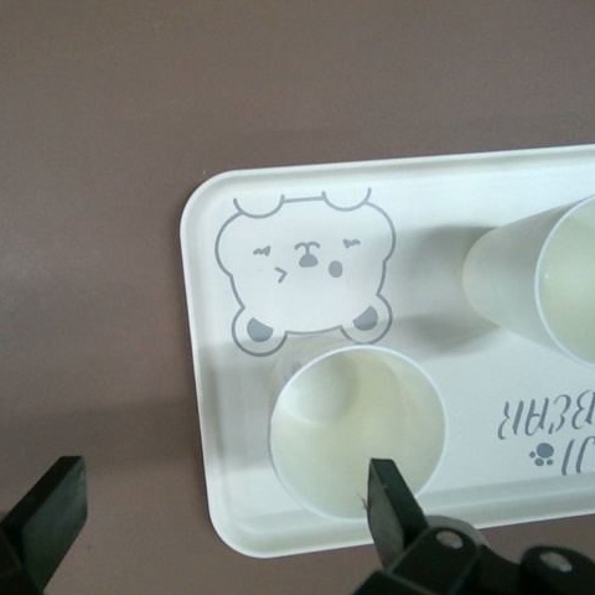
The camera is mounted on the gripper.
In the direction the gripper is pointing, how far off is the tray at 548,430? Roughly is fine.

Roughly 13 centimetres.

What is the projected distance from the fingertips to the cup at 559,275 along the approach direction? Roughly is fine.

Roughly 12 centimetres.

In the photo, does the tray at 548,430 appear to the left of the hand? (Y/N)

N

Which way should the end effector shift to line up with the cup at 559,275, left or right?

Right, I think.

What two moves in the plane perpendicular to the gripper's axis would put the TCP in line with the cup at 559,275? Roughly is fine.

It's 19 centimetres right and 7 centimetres up.

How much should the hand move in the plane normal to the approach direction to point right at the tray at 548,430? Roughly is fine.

Shift 19 centimetres right and 3 centimetres down.

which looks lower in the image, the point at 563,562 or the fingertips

The point at 563,562 is lower in the image.

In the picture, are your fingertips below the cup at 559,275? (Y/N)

Y.

